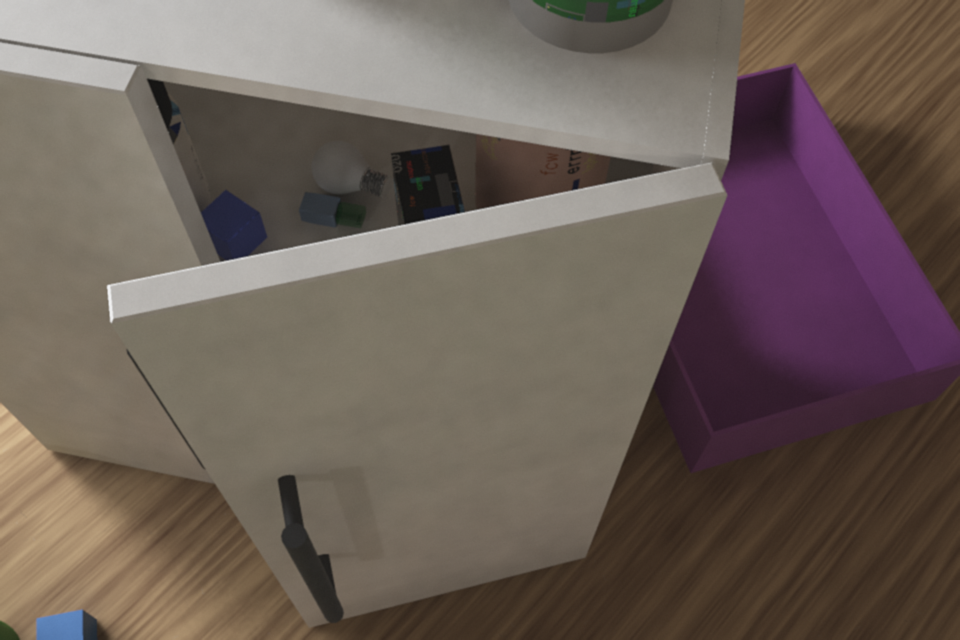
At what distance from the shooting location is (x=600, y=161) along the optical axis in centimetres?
51.8

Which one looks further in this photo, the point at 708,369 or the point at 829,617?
the point at 708,369

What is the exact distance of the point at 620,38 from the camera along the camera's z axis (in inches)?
13.90

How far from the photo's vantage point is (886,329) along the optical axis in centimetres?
81.0

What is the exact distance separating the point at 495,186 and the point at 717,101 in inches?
7.97

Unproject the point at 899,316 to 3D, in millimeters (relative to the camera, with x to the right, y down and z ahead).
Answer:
(336, -3, 796)

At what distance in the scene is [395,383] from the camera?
0.390 metres

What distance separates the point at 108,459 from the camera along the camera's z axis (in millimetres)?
740

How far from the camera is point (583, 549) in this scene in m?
0.695

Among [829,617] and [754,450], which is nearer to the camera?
[829,617]

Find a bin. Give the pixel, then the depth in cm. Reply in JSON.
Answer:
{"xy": [798, 294], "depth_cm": 82.5}

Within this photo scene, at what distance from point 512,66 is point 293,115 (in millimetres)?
299

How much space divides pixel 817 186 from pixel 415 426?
566mm

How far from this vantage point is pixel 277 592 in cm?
70.5

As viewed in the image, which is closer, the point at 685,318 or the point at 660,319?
the point at 660,319

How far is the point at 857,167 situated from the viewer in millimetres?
803

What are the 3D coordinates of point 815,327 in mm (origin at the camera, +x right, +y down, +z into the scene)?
(273, 6, 810)

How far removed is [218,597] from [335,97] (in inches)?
18.39
